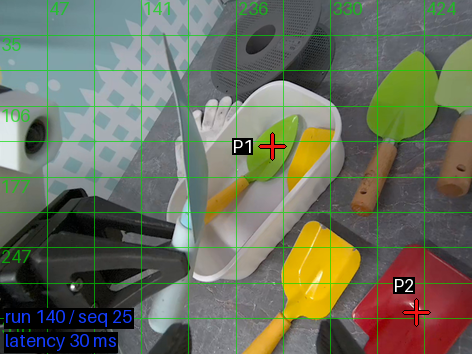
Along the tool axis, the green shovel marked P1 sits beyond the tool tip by 30.9 cm.
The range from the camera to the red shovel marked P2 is 22.3 cm.
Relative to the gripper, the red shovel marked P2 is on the right.
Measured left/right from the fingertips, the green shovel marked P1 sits 2.4 cm right.
